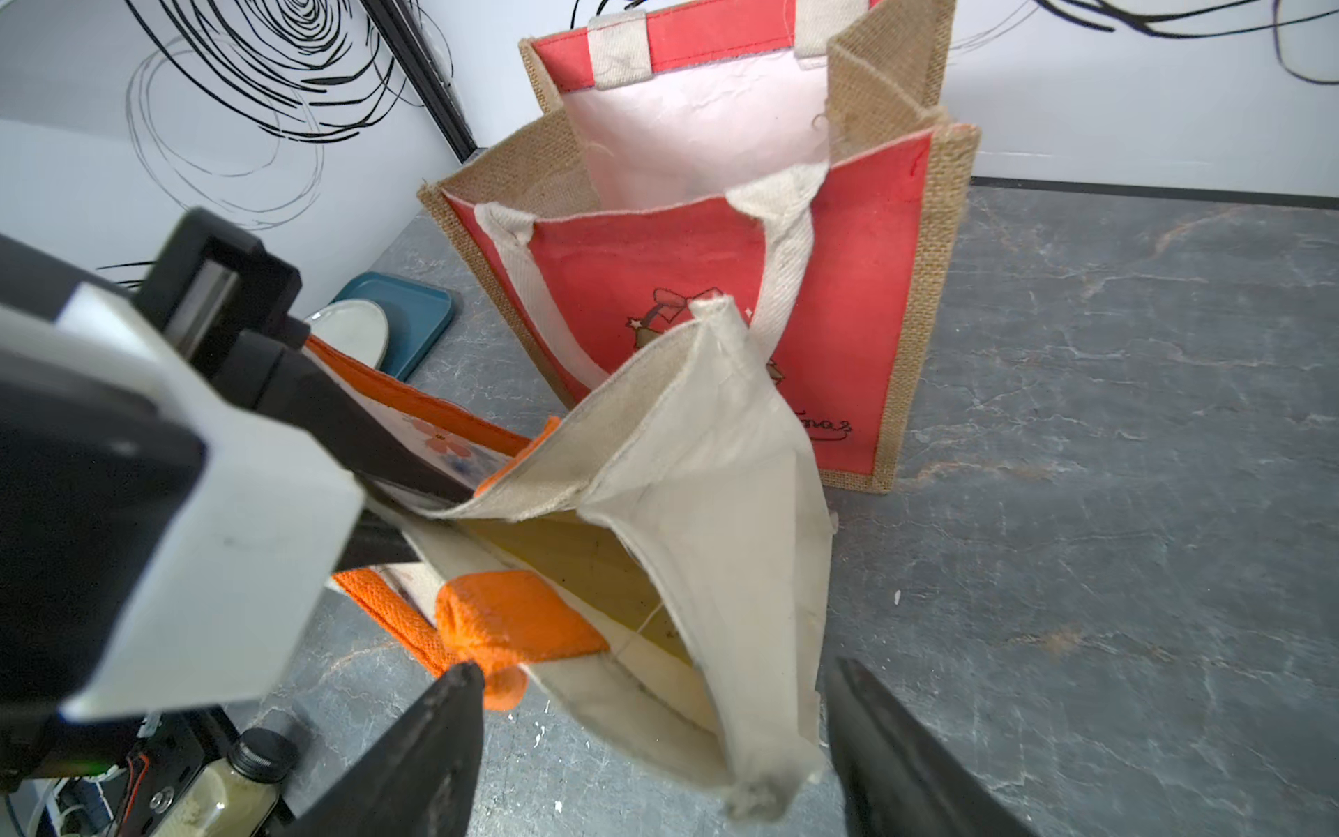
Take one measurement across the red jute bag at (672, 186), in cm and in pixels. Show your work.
Real span: about 22.7 cm
Endpoints: (500, 143), (948, 257)
Span in the image = sqrt((948 - 500)^2 + (257 - 143)^2) = 462 px
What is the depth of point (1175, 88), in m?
0.371
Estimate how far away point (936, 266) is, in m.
0.196
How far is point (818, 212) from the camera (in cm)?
19.0
